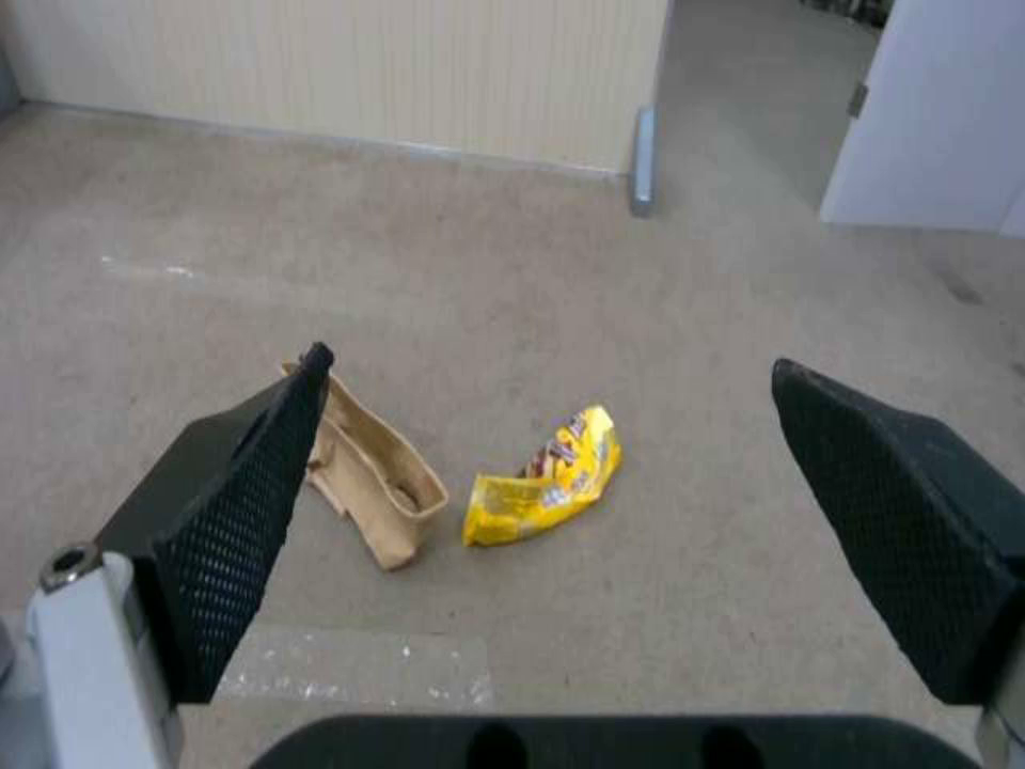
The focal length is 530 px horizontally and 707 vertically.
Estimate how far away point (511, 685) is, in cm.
42.7
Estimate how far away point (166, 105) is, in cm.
102.9
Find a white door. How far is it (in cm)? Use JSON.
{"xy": [940, 108], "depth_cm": 97.3}
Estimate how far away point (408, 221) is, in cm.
88.7
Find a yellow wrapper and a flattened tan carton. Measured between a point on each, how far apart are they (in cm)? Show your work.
Yellow wrapper: at (550, 479), depth ≈ 53.0 cm
Flattened tan carton: at (369, 471), depth ≈ 48.3 cm
Difference in the image plane ≈ 17.0 cm
Depth difference = 53.0 - 48.3 = 4.7 cm
Distance = sqrt(difference in the image plane^2 + depth difference^2) = sqrt(17.0^2 + 4.7^2) = 17.6 cm
